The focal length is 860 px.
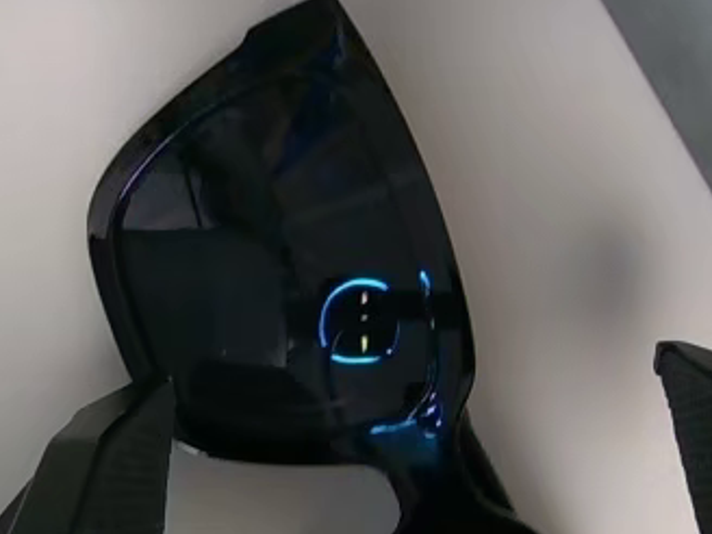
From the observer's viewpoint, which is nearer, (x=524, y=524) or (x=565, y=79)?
(x=524, y=524)

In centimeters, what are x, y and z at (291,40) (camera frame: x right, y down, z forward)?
(-1.0, -3.6, 13.9)

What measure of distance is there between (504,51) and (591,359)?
0.057 m

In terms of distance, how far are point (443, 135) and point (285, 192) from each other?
0.034 metres

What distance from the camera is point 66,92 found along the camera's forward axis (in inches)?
5.55

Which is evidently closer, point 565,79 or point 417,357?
point 417,357

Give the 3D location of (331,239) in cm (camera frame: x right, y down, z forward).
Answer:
(-0.4, -0.4, 13.2)

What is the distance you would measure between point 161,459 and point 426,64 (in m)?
0.082

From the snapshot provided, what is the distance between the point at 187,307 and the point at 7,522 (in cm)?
4.8

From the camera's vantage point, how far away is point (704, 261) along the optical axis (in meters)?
0.157

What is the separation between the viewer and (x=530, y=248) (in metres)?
0.151

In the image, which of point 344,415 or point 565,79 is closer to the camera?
point 344,415

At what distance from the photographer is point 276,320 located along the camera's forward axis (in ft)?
0.428

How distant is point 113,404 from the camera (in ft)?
0.367

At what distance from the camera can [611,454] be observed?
147mm

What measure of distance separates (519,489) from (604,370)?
26 millimetres

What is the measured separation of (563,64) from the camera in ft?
0.521

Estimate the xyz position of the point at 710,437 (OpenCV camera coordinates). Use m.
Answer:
(0.045, 0.022, 0.106)

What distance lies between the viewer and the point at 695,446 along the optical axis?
0.364 ft

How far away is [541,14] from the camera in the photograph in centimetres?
16.0

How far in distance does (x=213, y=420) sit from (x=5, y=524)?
0.044m
